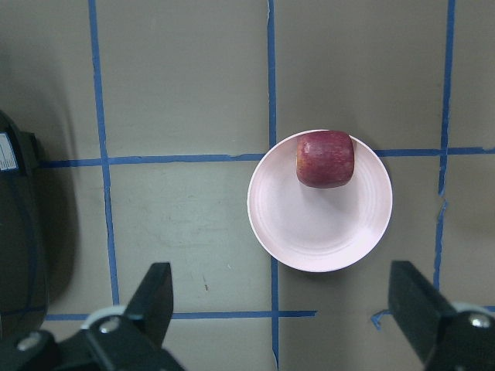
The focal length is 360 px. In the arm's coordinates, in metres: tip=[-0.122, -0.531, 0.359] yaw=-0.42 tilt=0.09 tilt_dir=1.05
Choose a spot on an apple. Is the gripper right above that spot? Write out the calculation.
Apple: at (326, 151)
Spot straight below the gripper: (265, 183)
Offset right in the picture ≈ 0.072 m
Offset up in the picture ≈ 0.045 m
Picture right, in the arm's axes = (cos(yaw), sin(yaw)) = (cos(-0.42), sin(-0.42)) = (0.913, -0.408)
Picture up, in the arm's axes = (-sin(yaw), cos(yaw)) = (0.408, 0.913)
Move = offset right * picture right + offset up * picture up = 0.072 * (0.913, -0.408) + 0.045 * (0.408, 0.913) = (0.084, 0.012) m
Target = tip + move = (-0.122, -0.531) + (0.084, 0.012) = (-0.038, -0.519) m
Length of the move = sqrt(0.084^2 + 0.012^2) = 0.085 m
Lined up (within 0.02 m)? 0.085 >= 0.02, so no
